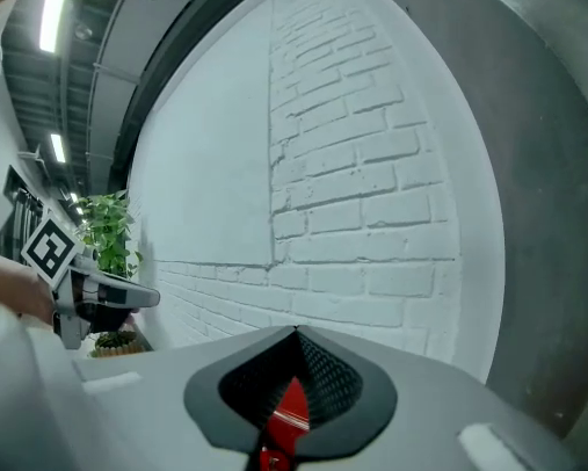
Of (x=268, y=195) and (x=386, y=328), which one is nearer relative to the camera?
(x=386, y=328)

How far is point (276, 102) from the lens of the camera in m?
0.451

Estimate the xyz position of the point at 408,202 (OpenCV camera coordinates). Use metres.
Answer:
(0.201, -0.059, 0.273)

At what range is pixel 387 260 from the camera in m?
0.290

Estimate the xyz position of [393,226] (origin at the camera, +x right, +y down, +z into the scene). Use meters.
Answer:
(0.178, -0.016, 0.288)

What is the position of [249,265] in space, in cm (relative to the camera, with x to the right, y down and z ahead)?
(-12.4, 8.3, 48.1)

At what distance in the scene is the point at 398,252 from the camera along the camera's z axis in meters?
0.281

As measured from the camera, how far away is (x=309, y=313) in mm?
373

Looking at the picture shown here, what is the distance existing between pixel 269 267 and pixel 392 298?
29.1 cm

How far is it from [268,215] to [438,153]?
15.32 inches

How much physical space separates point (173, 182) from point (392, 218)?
105.3cm

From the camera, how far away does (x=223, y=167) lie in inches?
22.54

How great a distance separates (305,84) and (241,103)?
272 millimetres

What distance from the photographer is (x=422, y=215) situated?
0.260m

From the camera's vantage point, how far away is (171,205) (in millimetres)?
850

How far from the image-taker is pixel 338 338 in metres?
0.092

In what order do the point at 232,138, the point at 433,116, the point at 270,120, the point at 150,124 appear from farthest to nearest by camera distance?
the point at 150,124, the point at 232,138, the point at 270,120, the point at 433,116

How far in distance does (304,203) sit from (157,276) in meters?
1.187

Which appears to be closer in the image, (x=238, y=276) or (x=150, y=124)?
(x=238, y=276)

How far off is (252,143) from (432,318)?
0.616 metres

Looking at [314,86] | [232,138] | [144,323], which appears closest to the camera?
[314,86]

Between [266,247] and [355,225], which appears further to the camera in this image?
[266,247]

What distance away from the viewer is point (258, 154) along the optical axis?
47.7 centimetres
